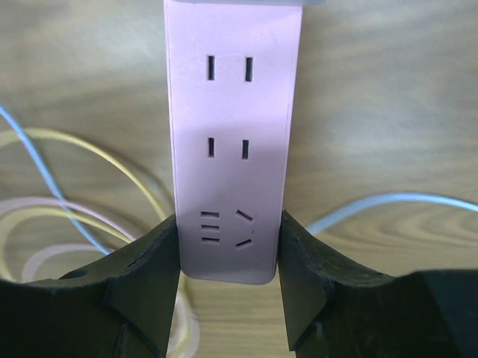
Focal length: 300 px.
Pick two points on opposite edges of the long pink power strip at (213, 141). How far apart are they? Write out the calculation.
Physical size ≈ 4.2 cm
Edge pixels: (172, 140), (288, 144)
Size in the image = √((288 - 172)² + (144 - 140)²) = 116 px
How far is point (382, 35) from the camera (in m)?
0.123
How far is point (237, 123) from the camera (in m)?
0.103
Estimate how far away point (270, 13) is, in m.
0.090
